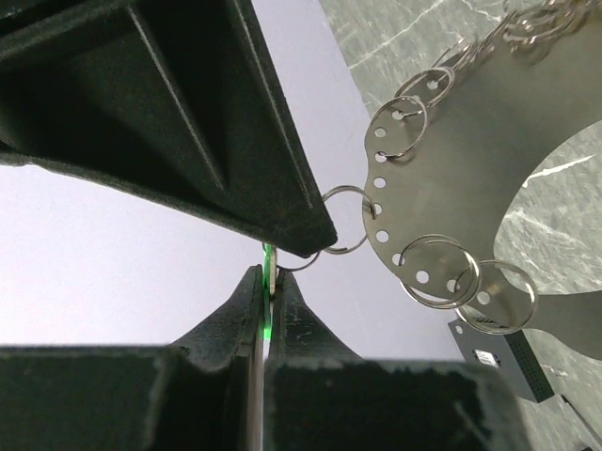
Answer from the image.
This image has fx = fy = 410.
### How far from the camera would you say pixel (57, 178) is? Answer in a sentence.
Along the camera's viewing axis, pixel (57, 178) is 24.8 in out.

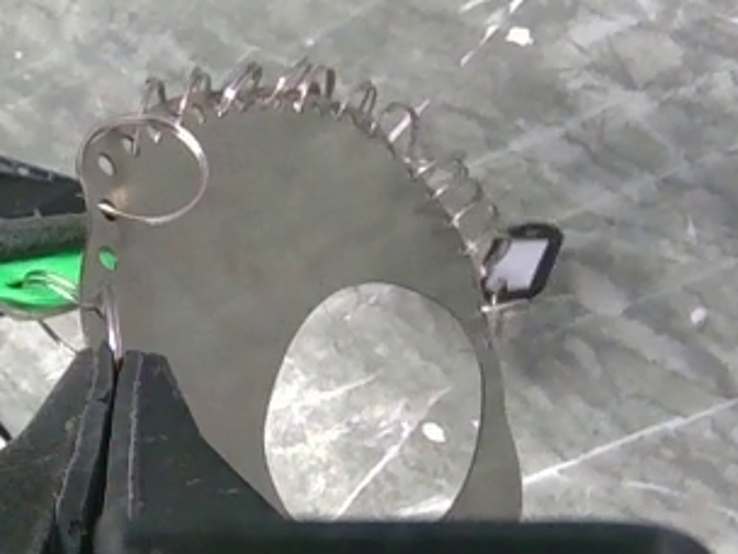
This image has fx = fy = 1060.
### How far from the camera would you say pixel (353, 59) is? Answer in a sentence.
Along the camera's viewing axis, pixel (353, 59) is 15.6 in out.

